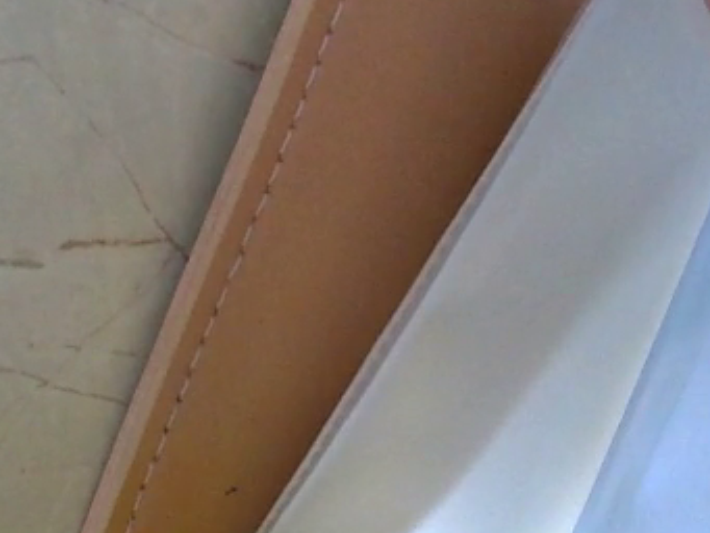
Please tell me the depth of the spot at (332, 142) as seen from the camera.
81 mm
Please tell me the depth of the spot at (286, 90) as seen from the camera.
76 mm
Please tell me the depth of the spot at (565, 305) as seen from the camera.
109 mm
Please tell me the depth of the spot at (107, 527) as seen from the camera.
73 mm
Please tell me the depth of the spot at (238, 169) as seen from the camera.
75 mm
